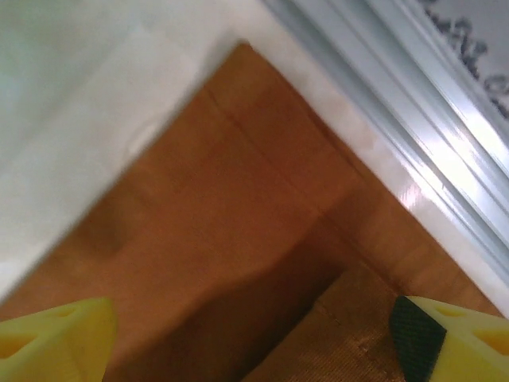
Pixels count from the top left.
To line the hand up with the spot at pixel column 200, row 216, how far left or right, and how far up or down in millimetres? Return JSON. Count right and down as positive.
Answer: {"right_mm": -20, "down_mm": -16}
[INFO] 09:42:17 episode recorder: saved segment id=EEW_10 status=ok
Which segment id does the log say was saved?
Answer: EEW_10
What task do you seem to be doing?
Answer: Handling or folding brown cloth
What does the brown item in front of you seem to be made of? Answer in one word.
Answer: Fabric
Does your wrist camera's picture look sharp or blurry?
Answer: Somewhat blurry
